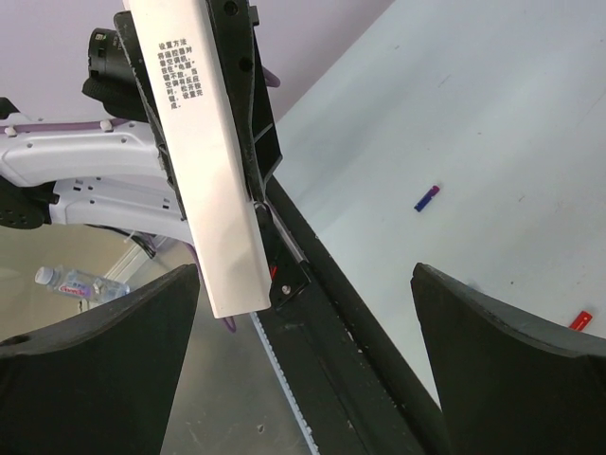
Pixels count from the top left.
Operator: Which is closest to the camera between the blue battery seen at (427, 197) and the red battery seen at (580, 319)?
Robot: red battery
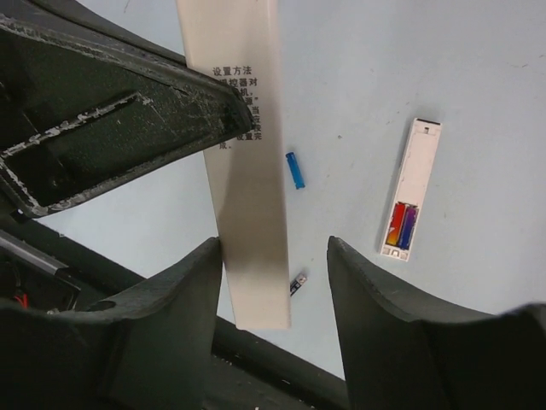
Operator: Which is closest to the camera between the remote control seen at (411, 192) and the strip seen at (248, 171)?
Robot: strip
